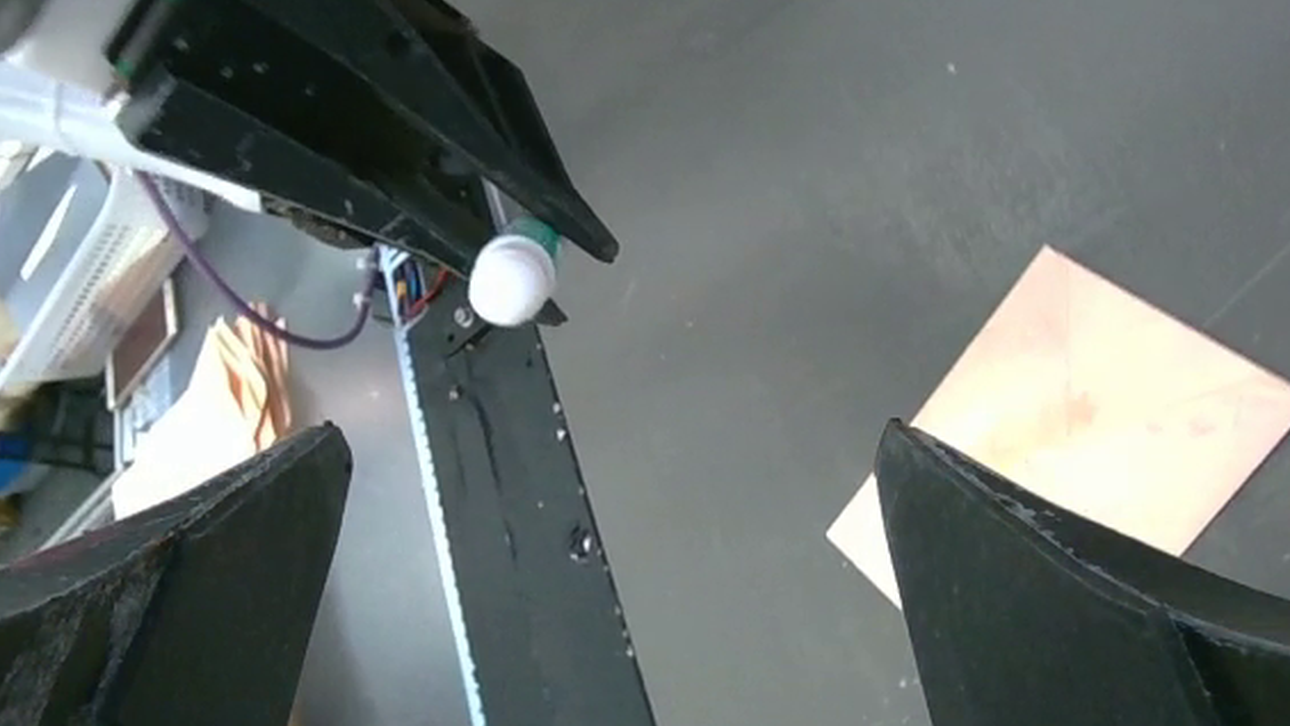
(1) As seen in the photo, which lies farther from the camera: the envelope at (x=1083, y=391) or the small white cap at (x=514, y=277)?
Solution: The envelope.
(2) Tell me how wide the small white cap at (x=514, y=277) is.
Solution: The small white cap at (x=514, y=277): about 2.1 cm.
(3) What is the true 3D distance from the envelope at (x=1083, y=391) to the small white cap at (x=514, y=277)?
Solution: Roughly 25.8 cm.
